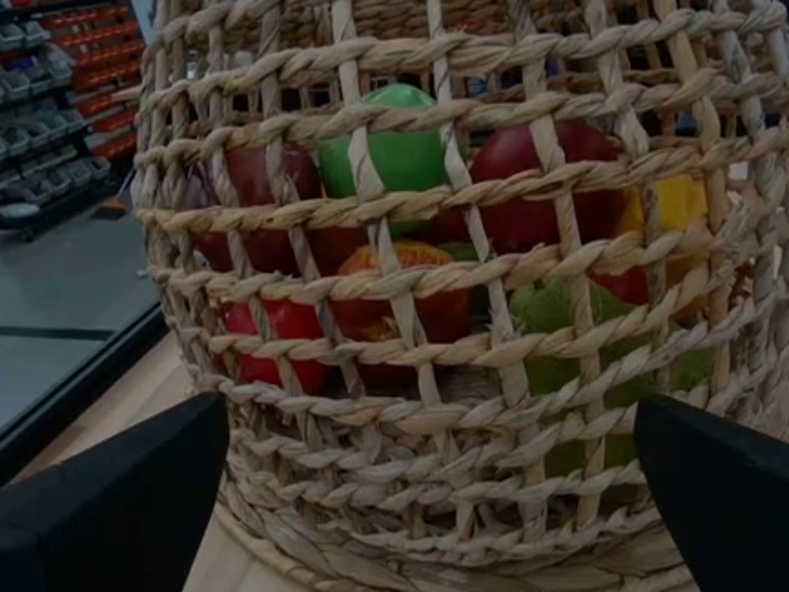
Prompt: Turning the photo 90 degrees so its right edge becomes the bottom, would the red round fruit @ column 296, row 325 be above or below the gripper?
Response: above

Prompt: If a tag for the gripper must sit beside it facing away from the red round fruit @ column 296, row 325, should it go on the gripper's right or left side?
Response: right

